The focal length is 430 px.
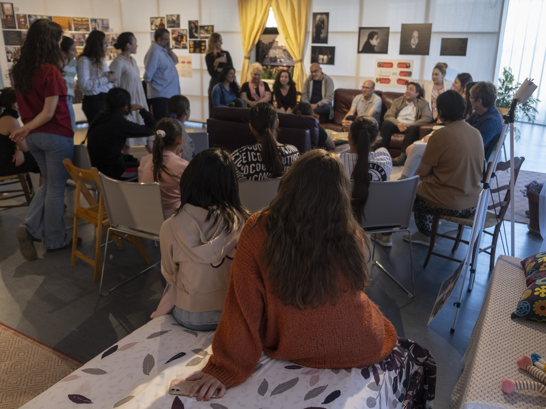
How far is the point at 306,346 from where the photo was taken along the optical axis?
1.46m

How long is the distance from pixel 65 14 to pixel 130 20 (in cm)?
156

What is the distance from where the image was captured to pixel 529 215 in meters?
4.09

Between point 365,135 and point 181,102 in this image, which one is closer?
point 365,135

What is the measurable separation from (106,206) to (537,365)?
8.31 ft

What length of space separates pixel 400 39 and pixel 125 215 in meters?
6.02

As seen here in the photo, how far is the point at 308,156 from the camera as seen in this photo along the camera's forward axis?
4.44 ft

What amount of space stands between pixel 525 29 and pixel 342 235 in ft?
31.2

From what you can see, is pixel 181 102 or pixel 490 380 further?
pixel 181 102

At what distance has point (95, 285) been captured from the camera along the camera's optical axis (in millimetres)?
3077

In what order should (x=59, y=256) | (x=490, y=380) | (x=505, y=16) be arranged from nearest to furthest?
(x=490, y=380)
(x=59, y=256)
(x=505, y=16)

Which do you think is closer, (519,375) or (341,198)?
(341,198)

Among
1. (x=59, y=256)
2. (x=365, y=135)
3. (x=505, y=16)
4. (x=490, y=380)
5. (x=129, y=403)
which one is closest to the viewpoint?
(x=129, y=403)

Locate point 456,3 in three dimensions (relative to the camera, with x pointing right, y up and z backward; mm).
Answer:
(2779, 3047, -6616)

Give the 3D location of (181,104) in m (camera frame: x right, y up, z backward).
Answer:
(-0.78, 0.86, -3.69)

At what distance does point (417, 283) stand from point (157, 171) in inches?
79.3

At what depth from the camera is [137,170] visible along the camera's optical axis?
3838 millimetres

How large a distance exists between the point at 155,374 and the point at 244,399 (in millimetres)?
343

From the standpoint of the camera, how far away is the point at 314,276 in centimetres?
138

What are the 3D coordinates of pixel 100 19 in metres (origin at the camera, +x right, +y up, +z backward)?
(-3.75, 4.00, -9.33)

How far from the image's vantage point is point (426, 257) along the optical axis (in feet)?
11.0

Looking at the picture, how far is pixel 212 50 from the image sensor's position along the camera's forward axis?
717 cm

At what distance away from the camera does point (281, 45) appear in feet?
28.0
